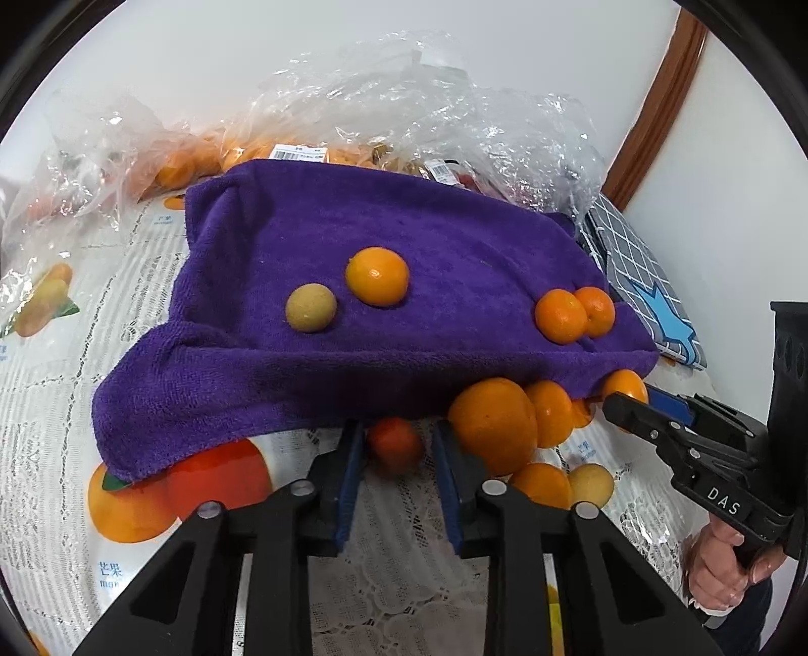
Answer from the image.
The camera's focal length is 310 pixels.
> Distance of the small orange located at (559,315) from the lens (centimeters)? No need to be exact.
Around 19cm.
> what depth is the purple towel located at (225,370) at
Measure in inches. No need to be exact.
Around 4in.
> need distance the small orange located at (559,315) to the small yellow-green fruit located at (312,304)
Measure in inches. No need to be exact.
Around 6in.
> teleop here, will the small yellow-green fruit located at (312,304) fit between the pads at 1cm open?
Nope.
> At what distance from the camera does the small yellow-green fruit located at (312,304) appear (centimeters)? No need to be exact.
Around 14cm.
